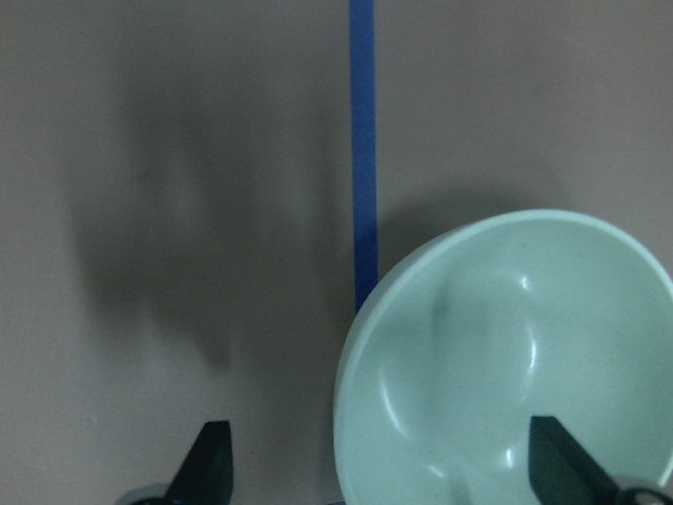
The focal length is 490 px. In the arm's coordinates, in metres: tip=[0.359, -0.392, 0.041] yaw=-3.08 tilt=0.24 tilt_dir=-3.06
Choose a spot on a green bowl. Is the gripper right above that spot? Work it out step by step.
Green bowl: at (529, 312)
Where the gripper would land: (360, 404)
Error right in the picture ≈ 0.077 m
Error up in the picture ≈ 0.027 m
Picture right, in the arm's axes = (cos(yaw), sin(yaw)) = (cos(-3.08), sin(-3.08)) = (-0.998, -0.062)
Picture up, in the arm's axes = (-sin(yaw), cos(yaw)) = (0.062, -0.998)
Move = error right × picture right + error up × picture up = 0.077 × (-0.998, -0.062) + 0.027 × (0.062, -0.998) = (-0.075, -0.032) m
Goal = tip + move = (0.359, -0.392) + (-0.075, -0.032) = (0.284, -0.424) m
Distance to move = √((-0.075)² + (-0.032)²) = 0.082 m
Lined up (within 0.02 m)? 0.082 ≥ 0.02, so no
